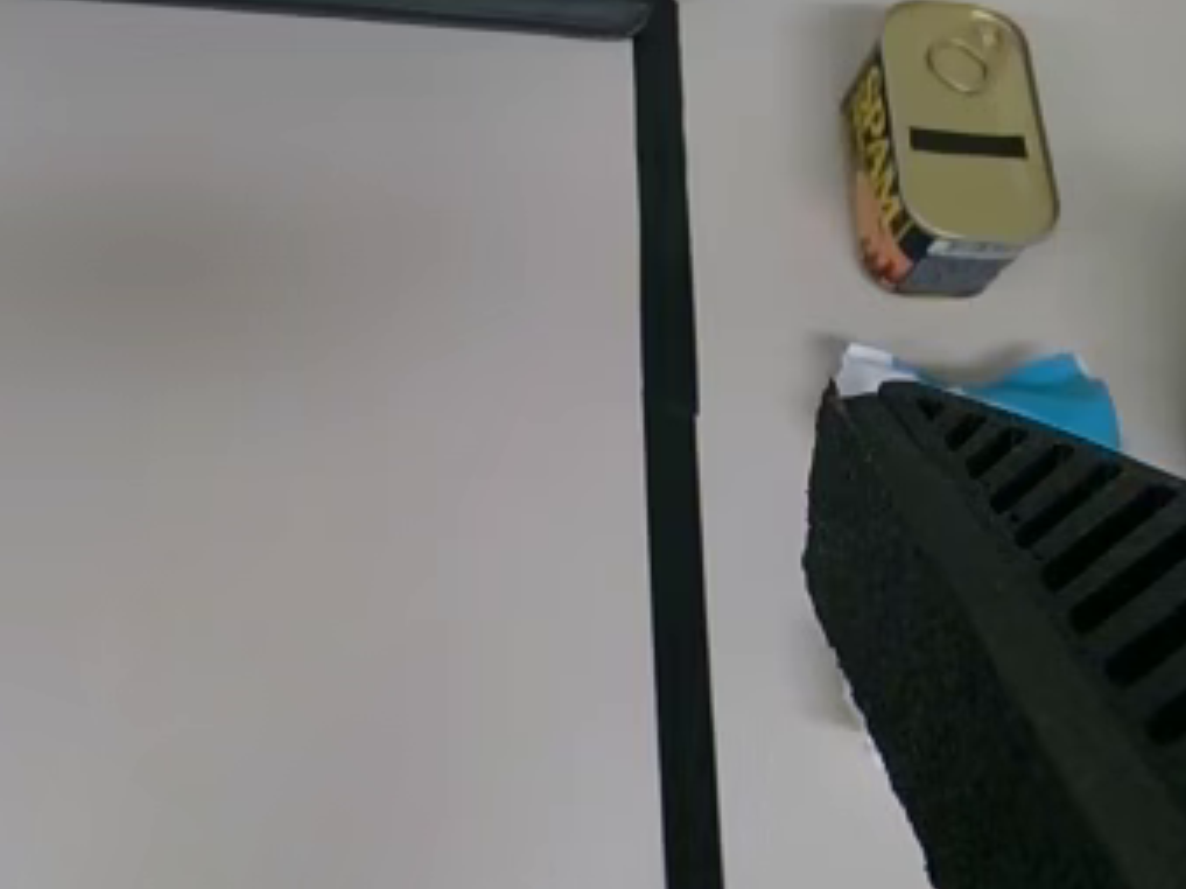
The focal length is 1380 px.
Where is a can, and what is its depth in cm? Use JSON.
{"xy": [953, 197], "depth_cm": 46.2}
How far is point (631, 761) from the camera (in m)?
0.423
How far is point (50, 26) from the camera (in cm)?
52.0
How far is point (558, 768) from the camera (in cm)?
42.0
